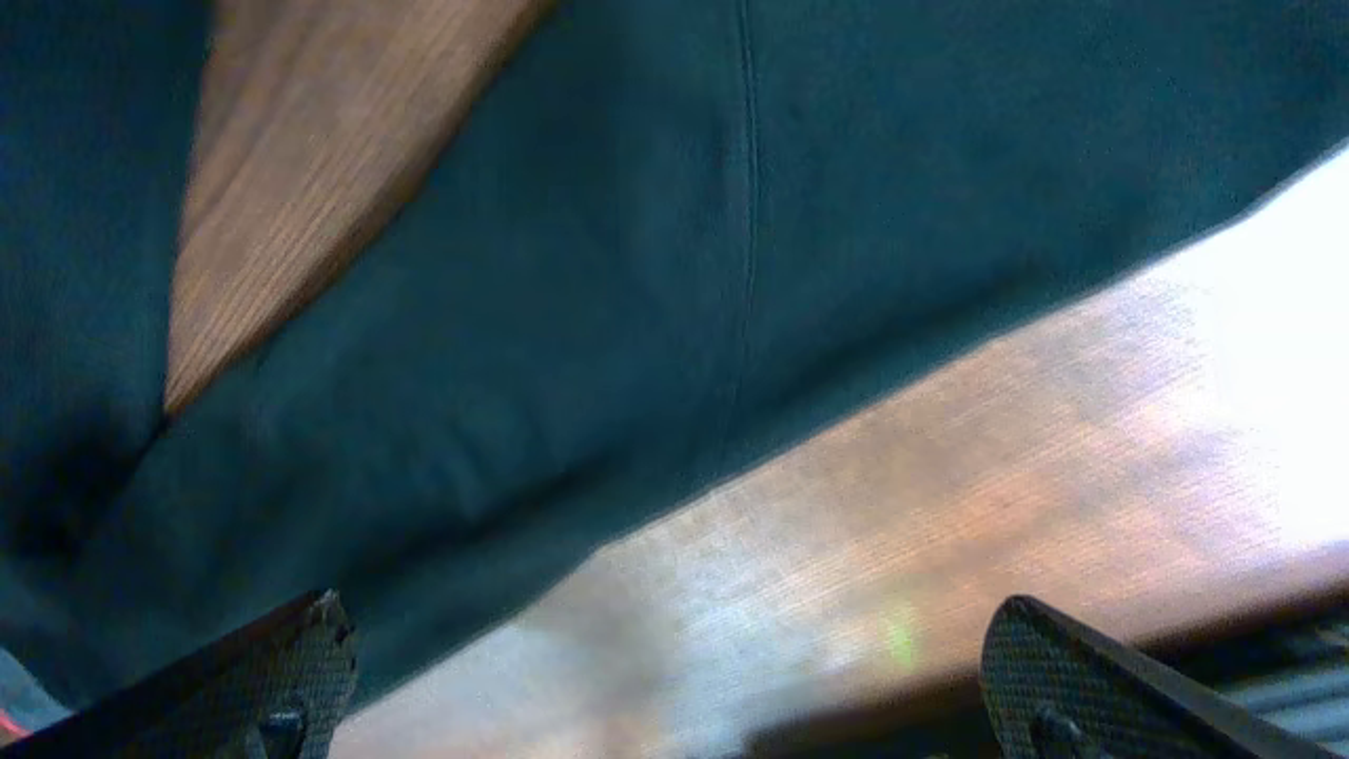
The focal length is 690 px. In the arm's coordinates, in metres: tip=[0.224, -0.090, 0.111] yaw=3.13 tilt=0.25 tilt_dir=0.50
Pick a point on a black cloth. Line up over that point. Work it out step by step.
Black cloth: pixel (766, 192)
Where the gripper would land: (762, 286)
Offset right in the picture ~ -0.001 m
Offset up in the picture ~ 0.027 m
Picture right, in the arm's axes = (cos(yaw), sin(yaw)) = (cos(3.13), sin(3.13)) = (-1.000, 0.012)
Picture up, in the arm's axes = (-sin(yaw), cos(yaw)) = (-0.012, -1.000)
Move = offset right * picture right + offset up * picture up = -0.001 * (-1.000, 0.012) + 0.027 * (-0.012, -1.000) = (0.001, -0.027) m
Target = tip + move = (0.224, -0.090) + (0.001, -0.027) = (0.225, -0.117) m
Distance to move = sqrt(0.001**2 + (-0.027)**2) = 0.027 m
Lined up already (within 0.02 m)? 0.027 >= 0.02, so no
